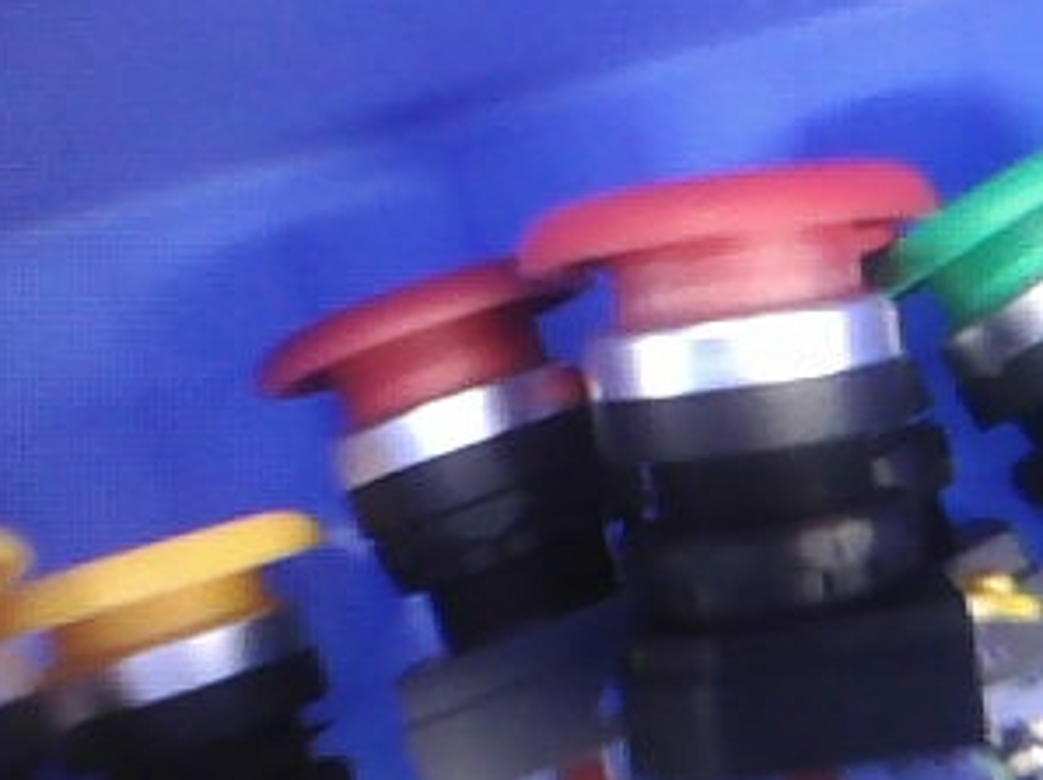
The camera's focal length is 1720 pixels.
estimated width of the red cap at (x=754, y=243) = 1.2 cm
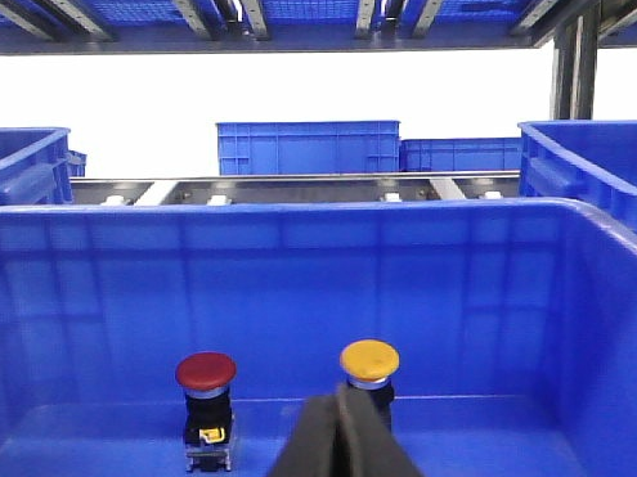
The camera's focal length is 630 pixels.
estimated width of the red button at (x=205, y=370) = 3.7 cm
